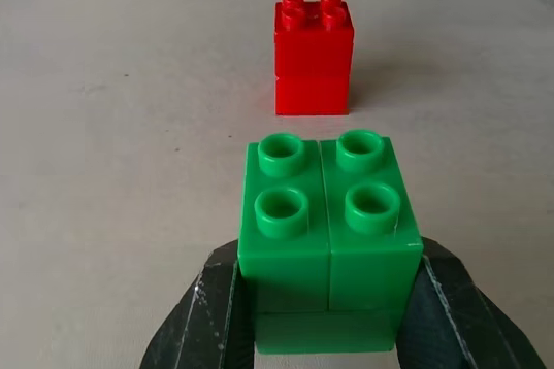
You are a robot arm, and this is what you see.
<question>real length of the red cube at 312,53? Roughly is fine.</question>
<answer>Approx. 2 inches.</answer>
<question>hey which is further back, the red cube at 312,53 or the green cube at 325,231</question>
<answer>The red cube.</answer>
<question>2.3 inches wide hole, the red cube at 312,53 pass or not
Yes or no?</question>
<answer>Yes.</answer>
